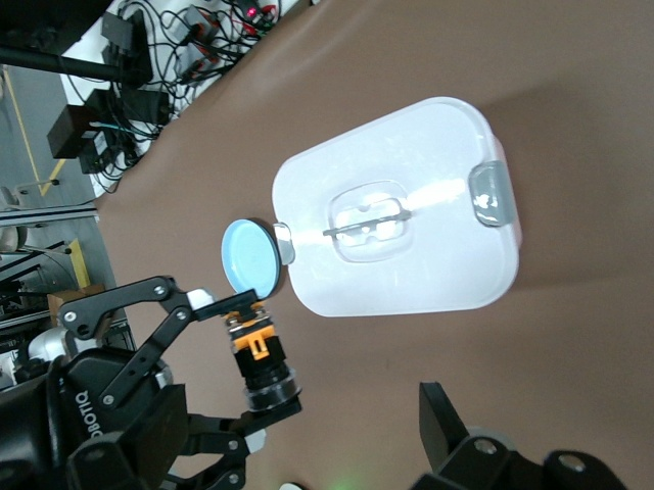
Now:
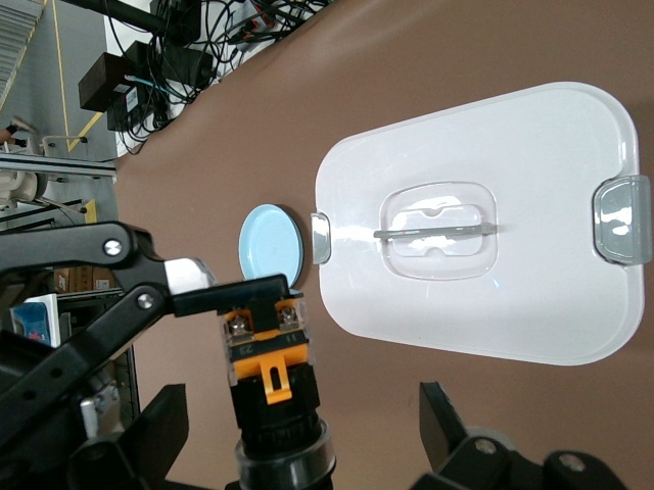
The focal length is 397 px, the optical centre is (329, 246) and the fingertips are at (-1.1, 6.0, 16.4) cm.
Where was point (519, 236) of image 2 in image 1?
[427, 217]
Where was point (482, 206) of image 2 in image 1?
[398, 198]
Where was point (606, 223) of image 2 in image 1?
[480, 198]
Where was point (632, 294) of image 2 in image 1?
[505, 247]
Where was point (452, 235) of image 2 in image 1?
[381, 224]
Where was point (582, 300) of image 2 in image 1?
[476, 257]
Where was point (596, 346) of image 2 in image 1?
[490, 289]
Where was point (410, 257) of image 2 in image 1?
[355, 247]
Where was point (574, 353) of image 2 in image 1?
[477, 298]
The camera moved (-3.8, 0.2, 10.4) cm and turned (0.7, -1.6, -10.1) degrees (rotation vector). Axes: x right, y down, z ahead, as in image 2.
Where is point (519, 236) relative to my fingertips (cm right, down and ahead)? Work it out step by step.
Same point in image 1: (427, 217)
Lens distortion: small
Corrected for the turn = (427, 217) rotated by (-0.7, 1.6, 10.1) degrees = (442, 240)
Shift in x = 442 − 519 = -77 px
Pixels from centre = 442 − 329 = 113 px
Depth = (focal length × move right − pixels from centre × move ahead) ÷ shift = (397 × (-3.8) − 113 × 10.4) ÷ (-77) = (-1508.6 − 1175.2) ÷ (-77) = -2683.8 ÷ (-77) = 34.9 cm
Right of the camera = (x − centre x) × depth ÷ focal length = (519 − 329) × 34.9 ÷ 397 = 16.7 cm
Down from the camera = (y − centre y) × depth ÷ focal length = (236 − 246) × 34.9 ÷ 397 = -0.9 cm
Offset = (right, down, depth) − fingertips = (16.7, -0.9, 34.9) − (-1.1, 6.0, 16.4) = (17.8, -6.9, 18.5) cm
Would the fingertips close on that exact spot? no
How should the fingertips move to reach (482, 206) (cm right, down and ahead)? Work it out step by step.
Same point in image 1: (398, 198)
Lens distortion: small
Corrected for the turn = (398, 198) rotated by (-0.7, 1.6, 10.1) degrees = (416, 217)
Shift in x = 416 − 482 = -66 px
Pixels from centre = 416 − 329 = 87 px
Depth = (focal length × move right − pixels from centre × move ahead) ÷ shift = (397 × (-3.8) − 87 × 10.4) ÷ (-66) = (-1508.6 − 904.8) ÷ (-66) = -2413.4 ÷ (-66) = 36.6 cm
Right of the camera ≈ 14.3 cm
Down from the camera ≈ -3.7 cm
Offset = (right, down, depth) − fingertips = (14.3, -3.7, 36.6) − (-1.1, 6.0, 16.4) = (15.4, -9.7, 20.2) cm
Would the fingertips close on that exact spot? no
